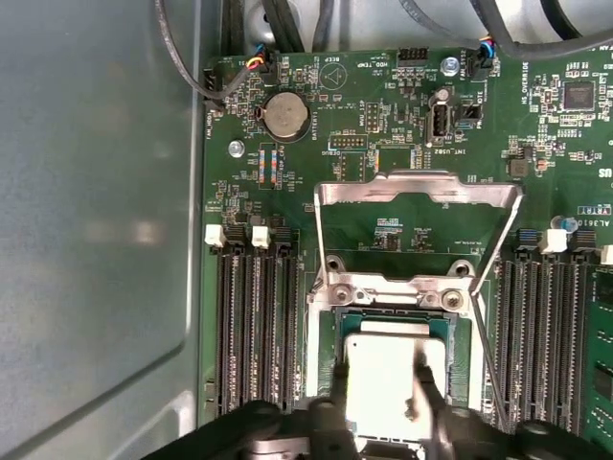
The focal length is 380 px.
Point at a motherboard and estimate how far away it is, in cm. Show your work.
Pixel: (322, 133)
Endpoints: (406, 49), (406, 442)
Size in the image = 442 - 49 = 393 px
Actual size ~ 16.6 cm
Distance from the camera = focal length * actual size / size in the image = 380 * 16.6 / 393 = 16.1 cm
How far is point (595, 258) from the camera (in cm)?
14.5
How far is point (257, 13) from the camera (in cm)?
18.7
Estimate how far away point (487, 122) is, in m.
0.159
